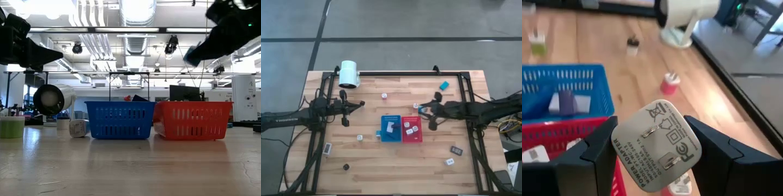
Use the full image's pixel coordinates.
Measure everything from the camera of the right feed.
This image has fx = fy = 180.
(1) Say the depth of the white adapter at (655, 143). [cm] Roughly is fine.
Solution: 8
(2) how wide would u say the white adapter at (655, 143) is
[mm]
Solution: 33
